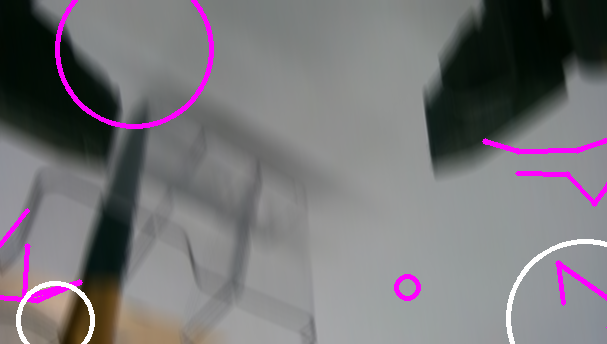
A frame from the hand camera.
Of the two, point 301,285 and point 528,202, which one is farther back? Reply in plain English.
The more distant is point 528,202.
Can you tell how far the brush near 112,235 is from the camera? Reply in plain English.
Estimated at 5.6in.
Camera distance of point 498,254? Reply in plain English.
Roughly 10.4in from the viewpoint.
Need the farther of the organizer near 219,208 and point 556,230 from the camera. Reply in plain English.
That would be point 556,230.
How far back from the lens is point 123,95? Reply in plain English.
Around 7.3in.
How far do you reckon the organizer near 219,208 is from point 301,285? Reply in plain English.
My estimate is 2.2in.
